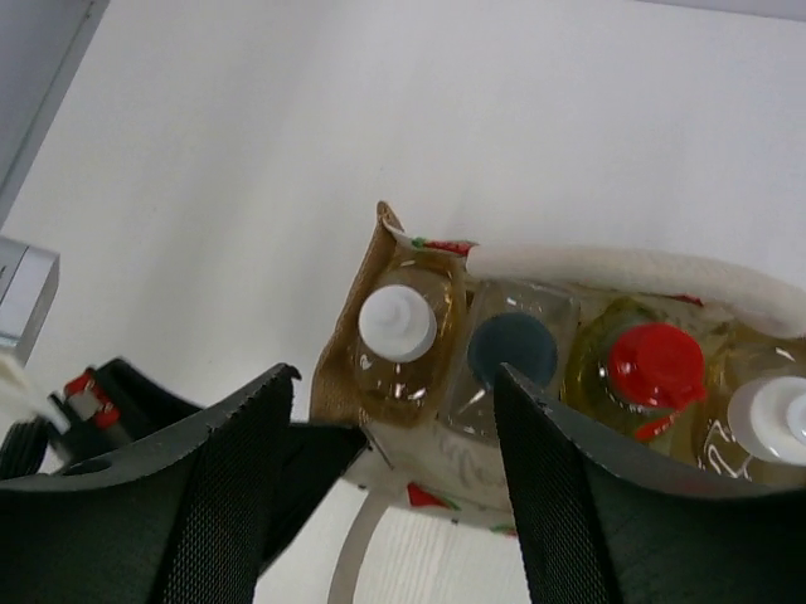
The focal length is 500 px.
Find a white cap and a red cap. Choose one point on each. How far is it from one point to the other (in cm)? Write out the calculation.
White cap: pixel (396, 320), depth ≈ 19.8 cm
Red cap: pixel (656, 365), depth ≈ 16.0 cm
Difference across the image ≈ 8.7 cm
Depth difference = 19.8 - 16.0 = 3.8 cm
Distance = sqrt(difference across the image^2 + depth difference^2) = sqrt(8.7^2 + 3.8^2) = 9.5 cm
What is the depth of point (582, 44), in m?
0.41
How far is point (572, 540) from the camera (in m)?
0.08
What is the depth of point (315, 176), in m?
0.43
